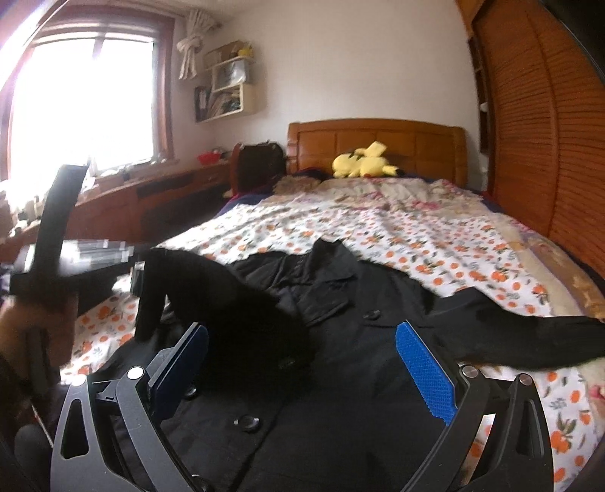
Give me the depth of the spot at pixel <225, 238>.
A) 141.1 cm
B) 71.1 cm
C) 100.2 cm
B)
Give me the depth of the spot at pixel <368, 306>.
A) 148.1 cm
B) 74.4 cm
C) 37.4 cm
C)
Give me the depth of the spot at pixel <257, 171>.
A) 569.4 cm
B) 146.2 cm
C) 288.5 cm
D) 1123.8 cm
B)
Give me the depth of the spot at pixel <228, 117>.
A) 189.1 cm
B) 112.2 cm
A)
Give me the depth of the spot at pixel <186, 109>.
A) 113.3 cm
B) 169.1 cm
B)
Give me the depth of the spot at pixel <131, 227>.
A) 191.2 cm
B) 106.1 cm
B)
